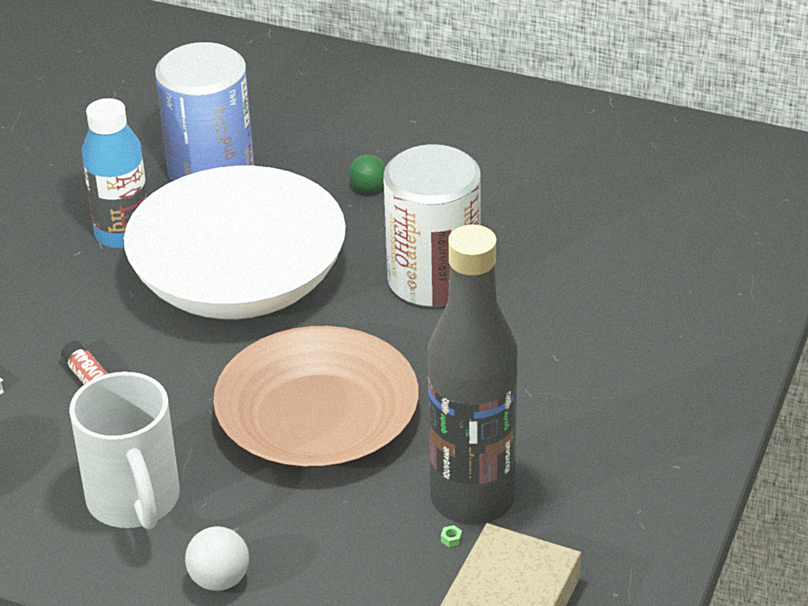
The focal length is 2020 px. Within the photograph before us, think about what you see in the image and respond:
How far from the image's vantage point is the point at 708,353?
5.069 ft

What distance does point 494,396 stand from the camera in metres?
1.340

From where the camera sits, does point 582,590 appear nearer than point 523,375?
Yes

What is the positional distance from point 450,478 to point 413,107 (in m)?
0.507

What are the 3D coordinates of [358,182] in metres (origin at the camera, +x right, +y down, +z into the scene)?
(-0.038, -0.101, 1.690)

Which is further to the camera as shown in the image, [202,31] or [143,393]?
[202,31]

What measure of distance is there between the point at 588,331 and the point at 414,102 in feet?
1.119

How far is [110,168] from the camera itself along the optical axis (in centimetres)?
160.8

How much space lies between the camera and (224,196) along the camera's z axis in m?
1.660

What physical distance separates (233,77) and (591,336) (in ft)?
1.193

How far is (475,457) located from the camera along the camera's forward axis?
1372 mm

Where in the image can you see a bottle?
(472, 389)

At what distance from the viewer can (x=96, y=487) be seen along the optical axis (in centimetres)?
140.2

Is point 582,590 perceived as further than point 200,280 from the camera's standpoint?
No

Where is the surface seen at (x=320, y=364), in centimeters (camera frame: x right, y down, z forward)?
(-6.3, 4.6, 153.4)

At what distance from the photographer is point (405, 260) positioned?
61.68 inches

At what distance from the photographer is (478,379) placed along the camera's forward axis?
52.22 inches

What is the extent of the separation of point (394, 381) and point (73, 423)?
0.254 m
